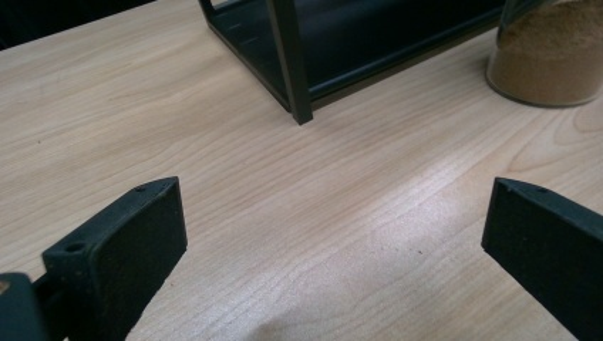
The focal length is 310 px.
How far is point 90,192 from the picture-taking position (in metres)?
0.15

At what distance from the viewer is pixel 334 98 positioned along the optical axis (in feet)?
0.56

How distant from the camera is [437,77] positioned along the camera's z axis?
0.564ft

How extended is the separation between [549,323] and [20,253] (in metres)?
0.19

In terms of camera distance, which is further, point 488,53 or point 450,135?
point 488,53

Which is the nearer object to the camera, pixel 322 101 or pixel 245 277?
pixel 245 277

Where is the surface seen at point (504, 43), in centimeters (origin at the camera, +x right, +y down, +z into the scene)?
(9.4, -5.9, 14.2)

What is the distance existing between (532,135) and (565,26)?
4.3cm

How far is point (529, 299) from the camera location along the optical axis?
8.9 cm

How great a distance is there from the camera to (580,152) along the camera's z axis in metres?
0.12

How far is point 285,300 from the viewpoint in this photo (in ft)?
0.33

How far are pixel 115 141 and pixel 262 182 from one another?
0.10 m

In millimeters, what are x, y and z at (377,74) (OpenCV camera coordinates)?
(45, -57, 181)

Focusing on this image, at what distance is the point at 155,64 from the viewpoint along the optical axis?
0.24 m

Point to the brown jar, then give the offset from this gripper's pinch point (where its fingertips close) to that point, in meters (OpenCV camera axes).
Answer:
(552, 57), offset (0.096, -0.055, 0.015)

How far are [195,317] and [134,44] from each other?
0.891 feet

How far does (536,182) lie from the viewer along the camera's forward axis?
116 millimetres

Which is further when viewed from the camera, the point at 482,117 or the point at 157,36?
the point at 157,36
